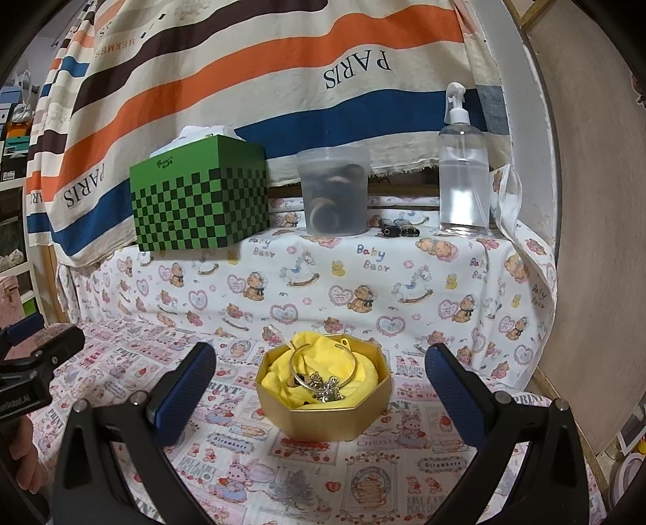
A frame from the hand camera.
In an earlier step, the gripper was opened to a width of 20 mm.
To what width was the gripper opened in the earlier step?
20 mm

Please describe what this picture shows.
Two dark gripper jaws face a gold octagonal box holding yellow cloth and a silver bangle, with a green checkered tissue box, a plastic tub and a spray bottle behind it on a surface covered with patterned fabric.

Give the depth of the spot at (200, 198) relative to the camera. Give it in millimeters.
252 millimetres

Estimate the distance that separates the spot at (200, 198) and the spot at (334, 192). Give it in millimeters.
155 millimetres

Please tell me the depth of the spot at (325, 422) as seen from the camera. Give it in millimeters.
162 millimetres

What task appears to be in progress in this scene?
The gripper appears to be handling a piece of silver jewelry at a cloth-lined box.

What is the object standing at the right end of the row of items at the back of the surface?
It is a clear spray bottle with a white nozzle.

